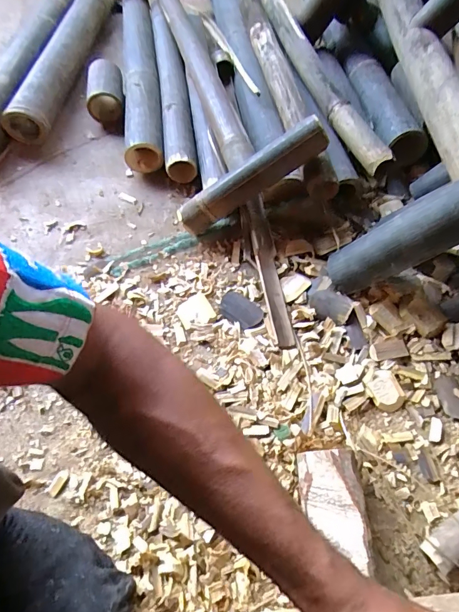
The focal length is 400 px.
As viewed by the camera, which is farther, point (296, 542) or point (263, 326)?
point (263, 326)

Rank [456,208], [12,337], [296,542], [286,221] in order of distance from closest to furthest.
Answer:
1. [12,337]
2. [296,542]
3. [456,208]
4. [286,221]

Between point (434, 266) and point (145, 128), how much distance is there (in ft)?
1.865

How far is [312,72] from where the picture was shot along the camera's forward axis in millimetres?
735

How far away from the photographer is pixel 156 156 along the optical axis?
0.730 metres

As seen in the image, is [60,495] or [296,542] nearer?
[296,542]

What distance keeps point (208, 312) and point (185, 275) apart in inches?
3.08

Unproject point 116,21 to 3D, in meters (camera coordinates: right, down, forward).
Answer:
(-0.310, -0.783, 1.058)

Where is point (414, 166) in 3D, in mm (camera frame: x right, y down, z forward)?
(343, -258, 710)

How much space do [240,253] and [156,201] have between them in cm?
20.0

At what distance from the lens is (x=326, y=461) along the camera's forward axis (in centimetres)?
45.6

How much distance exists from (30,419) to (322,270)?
46.9 centimetres

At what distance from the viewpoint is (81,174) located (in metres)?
0.768

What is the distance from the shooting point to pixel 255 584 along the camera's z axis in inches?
17.82

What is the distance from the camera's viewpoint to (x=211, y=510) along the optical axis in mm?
268

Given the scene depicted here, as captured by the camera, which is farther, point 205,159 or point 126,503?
point 205,159

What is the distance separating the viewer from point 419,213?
0.495m

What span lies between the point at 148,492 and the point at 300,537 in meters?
0.296

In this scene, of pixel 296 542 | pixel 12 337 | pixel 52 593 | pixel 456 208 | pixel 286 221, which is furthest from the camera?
pixel 286 221

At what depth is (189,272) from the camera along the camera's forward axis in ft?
2.125

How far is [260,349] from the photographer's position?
1.889 ft

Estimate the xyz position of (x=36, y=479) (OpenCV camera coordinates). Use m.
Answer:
(-0.236, 0.211, 0.510)

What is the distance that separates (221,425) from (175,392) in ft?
0.128
